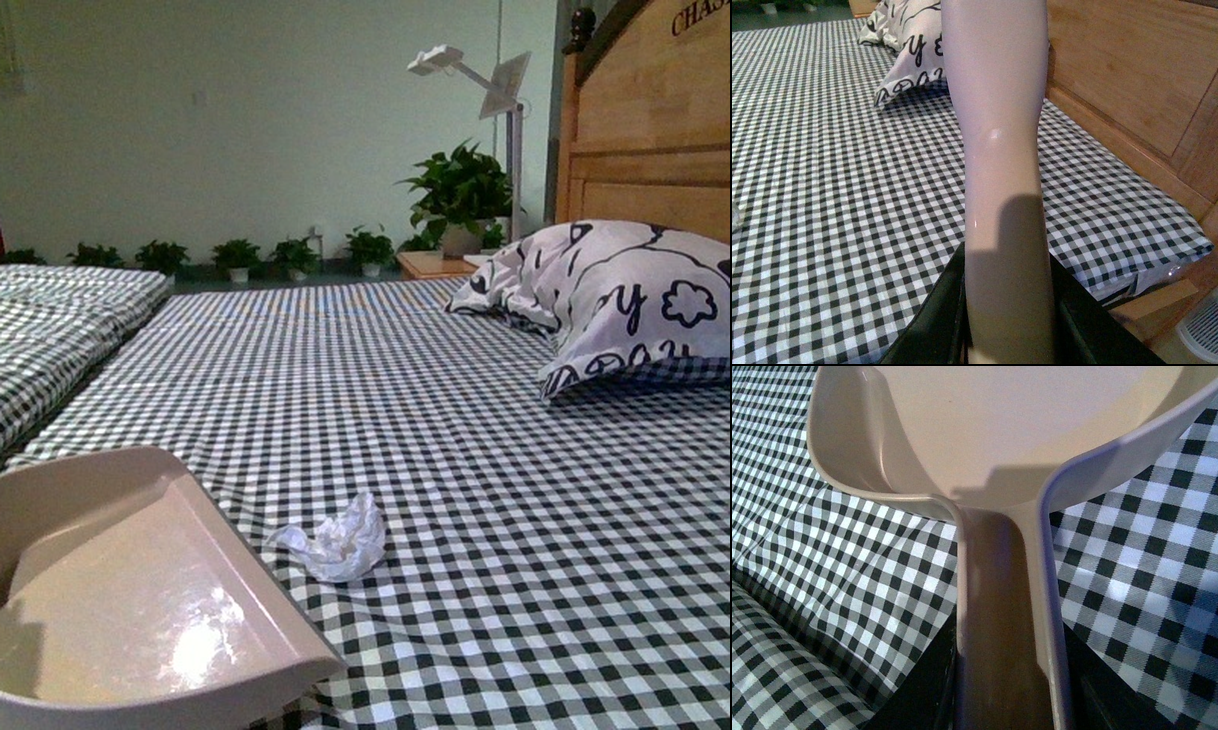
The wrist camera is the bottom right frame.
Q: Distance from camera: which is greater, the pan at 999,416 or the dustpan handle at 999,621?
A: The pan, I'd say.
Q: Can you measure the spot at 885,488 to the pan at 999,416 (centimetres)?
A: Roughly 8.6 centimetres in a straight line.
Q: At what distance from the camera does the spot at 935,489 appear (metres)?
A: Close to 0.195 metres.
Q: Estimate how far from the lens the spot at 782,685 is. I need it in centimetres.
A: Approximately 20.1 centimetres.
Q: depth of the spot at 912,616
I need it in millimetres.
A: Looks like 235 millimetres.
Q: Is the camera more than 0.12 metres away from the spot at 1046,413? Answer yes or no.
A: yes
